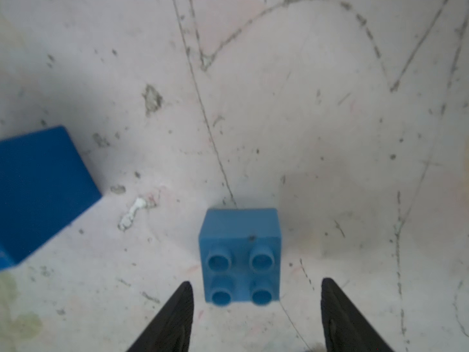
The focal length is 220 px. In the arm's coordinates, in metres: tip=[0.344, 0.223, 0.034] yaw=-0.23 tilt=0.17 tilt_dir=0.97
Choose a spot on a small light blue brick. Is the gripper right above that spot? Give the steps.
Small light blue brick: pixel (240, 248)
Spot straight below the gripper: (256, 294)
Offset right in the image ≈ -0.007 m
Offset up in the image ≈ 0.025 m
Image right, in the arm's axes = (cos(yaw), sin(yaw)) = (cos(-0.23), sin(-0.23)) = (0.974, -0.228)
Image up, in the arm's axes = (-sin(yaw), cos(yaw)) = (0.228, 0.974)
Move = offset right × image right + offset up × image up = -0.007 × (0.974, -0.228) + 0.025 × (0.228, 0.974) = (-0.001, 0.026) m
Goal = tip + move = (0.344, 0.223) + (-0.001, 0.026) = (0.343, 0.249) m
Length of the move = √((-0.001)² + 0.026²) = 0.026 m
Lined up (within 0.02 m)? 0.026 ≥ 0.02, so no
